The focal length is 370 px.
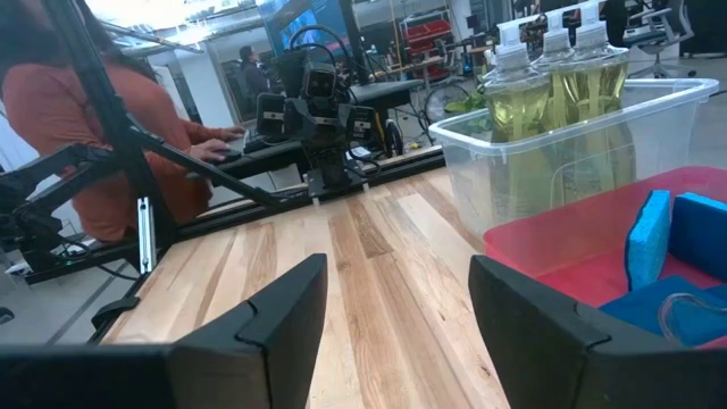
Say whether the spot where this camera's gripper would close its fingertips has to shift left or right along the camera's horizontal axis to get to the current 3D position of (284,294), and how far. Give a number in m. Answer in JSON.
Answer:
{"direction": "left", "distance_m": 0.027}

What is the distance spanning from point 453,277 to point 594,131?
210 millimetres

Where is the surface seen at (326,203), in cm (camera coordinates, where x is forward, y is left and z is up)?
(72.5, 7.2, 0.2)

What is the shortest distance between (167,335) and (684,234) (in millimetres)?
564

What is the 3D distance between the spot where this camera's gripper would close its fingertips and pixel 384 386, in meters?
0.24

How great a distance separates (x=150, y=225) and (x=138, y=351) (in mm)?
734

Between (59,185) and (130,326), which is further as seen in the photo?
(59,185)

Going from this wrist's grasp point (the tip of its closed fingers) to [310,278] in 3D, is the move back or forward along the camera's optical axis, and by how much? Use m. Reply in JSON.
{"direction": "back", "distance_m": 0.023}

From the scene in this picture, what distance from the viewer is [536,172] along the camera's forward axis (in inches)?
14.56

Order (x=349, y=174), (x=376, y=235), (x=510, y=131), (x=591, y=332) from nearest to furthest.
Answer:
1. (x=591, y=332)
2. (x=510, y=131)
3. (x=376, y=235)
4. (x=349, y=174)

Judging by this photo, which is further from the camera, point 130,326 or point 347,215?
point 347,215

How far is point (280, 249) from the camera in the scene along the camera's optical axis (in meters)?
0.59

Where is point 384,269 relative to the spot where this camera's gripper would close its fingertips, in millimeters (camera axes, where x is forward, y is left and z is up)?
(357, -16, -63)

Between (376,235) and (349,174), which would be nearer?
(376,235)

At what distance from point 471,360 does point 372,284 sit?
0.16 meters

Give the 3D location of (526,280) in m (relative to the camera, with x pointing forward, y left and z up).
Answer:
(0.086, -0.038, -0.018)

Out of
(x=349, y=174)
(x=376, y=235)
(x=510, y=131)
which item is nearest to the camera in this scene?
(x=510, y=131)

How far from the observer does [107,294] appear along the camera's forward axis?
57.8 cm

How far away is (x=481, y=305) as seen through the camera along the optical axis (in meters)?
0.10

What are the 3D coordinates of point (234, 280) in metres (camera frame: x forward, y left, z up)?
(0.528, 0.185, -0.108)

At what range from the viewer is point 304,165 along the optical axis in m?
0.78

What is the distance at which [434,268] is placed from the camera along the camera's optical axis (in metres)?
0.45

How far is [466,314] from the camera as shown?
36.3 centimetres

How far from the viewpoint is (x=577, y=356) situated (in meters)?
0.06

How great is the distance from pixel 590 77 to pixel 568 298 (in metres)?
0.37

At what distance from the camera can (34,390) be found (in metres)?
0.04
